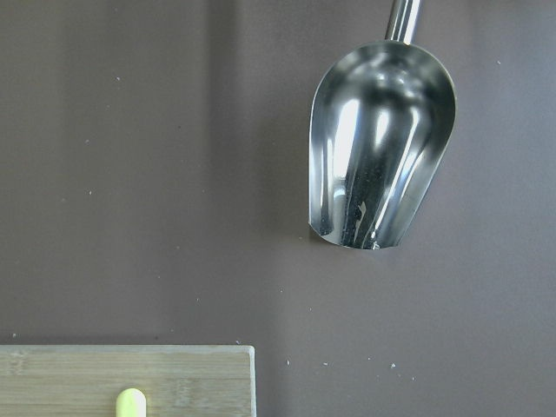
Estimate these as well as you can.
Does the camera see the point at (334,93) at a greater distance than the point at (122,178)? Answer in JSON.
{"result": false}
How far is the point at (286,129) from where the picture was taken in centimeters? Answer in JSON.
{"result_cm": 31.9}
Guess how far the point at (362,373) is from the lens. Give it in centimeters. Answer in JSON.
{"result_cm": 31.2}
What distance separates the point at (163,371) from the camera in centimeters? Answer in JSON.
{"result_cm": 30.6}
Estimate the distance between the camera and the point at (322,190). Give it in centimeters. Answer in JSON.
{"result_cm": 29.4}
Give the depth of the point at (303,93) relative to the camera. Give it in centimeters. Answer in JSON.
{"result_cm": 31.8}
